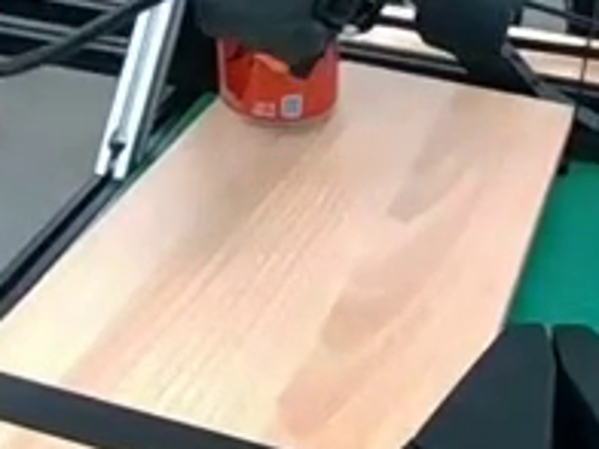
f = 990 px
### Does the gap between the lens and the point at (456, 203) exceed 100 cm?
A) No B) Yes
A)

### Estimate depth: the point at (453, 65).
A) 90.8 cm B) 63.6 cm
B)

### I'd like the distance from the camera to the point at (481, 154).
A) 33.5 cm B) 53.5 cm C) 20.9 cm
B)

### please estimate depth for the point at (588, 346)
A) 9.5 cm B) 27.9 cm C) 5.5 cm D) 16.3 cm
A)

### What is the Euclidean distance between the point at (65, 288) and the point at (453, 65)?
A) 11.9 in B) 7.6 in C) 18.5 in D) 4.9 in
A)

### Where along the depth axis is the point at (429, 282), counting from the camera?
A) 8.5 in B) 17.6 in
B)

